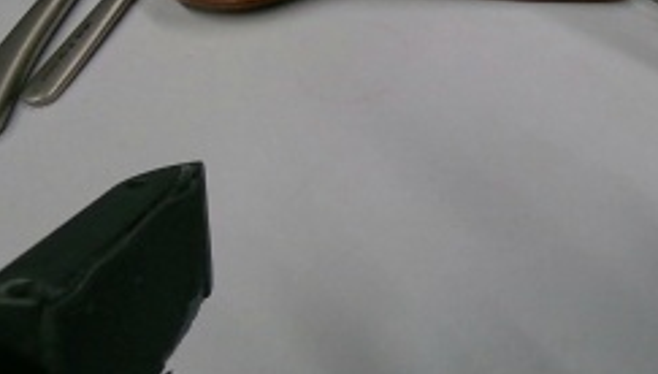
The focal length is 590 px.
Report the point-to-point distance between the surface at (396,39) and the surface at (31,28). Tell me briefly. Roughly 13.9 cm in a straight line.
Distance of the surface at (106,163) from the lens? Answer in a sentence. It's roughly 19.4 cm from the lens.
Pick the nearer of the surface at (505,150) and the surface at (31,28). Tell me briefly. The surface at (505,150), it seems.
From this vantage point, how far off is the surface at (71,158)? Tell me briefly. Somewhere near 19.9 cm.
Tell me how far into the scene the surface at (396,39) sits, measured from the camera. Tell me briefly. 20.2 cm, roughly.
checking depth order, the surface at (90,321) or the surface at (236,82) nearer the camera? Answer in a sentence. It's the surface at (90,321).
Straight-line distance, the surface at (505,150) to the surface at (90,321)? Tell me briefly. 12.7 cm or so.
distance from the surface at (71,158) to the surface at (106,163)? Tell me briefly. Around 1.3 cm, point to point.
